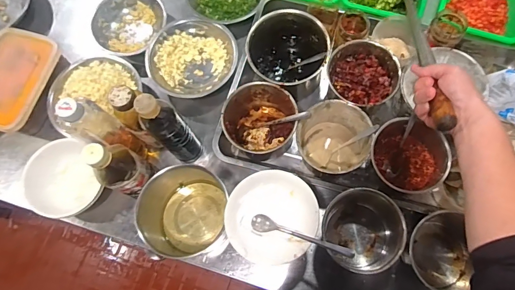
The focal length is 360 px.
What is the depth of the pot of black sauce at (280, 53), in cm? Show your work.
Edge pixels: (251, 28), (321, 70)
Physical span ≈ 16.5 cm
Apparent span = sqrt((321 - 251)^2 + (70 - 28)^2) = 82 px
Distance from the camera = focal length * physical span / apparent span = 360 * 16.5 / 82 = 72.4 cm
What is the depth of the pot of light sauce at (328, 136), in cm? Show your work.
Edge pixels: (296, 136), (372, 136)
Physical span ≈ 14.6 cm
Apparent span = 372 - 296 = 76 px
Distance from the camera = focal length * physical span / apparent span = 360 * 14.6 / 76 = 69.2 cm
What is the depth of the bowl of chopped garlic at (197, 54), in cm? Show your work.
Edge pixels: (144, 59), (238, 59)
Physical span ≈ 19.6 cm
Apparent span = 238 - 144 = 94 px
Distance from the camera = focal length * physical span / apparent span = 360 * 19.6 / 94 = 75.1 cm
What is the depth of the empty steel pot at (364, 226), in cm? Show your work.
Edge pixels: (364, 187), (364, 275)
Physical span ≈ 15.5 cm
Apparent span = 275 - 187 = 88 px
Distance from the camera = focal length * physical span / apparent span = 360 * 15.5 / 88 = 63.4 cm
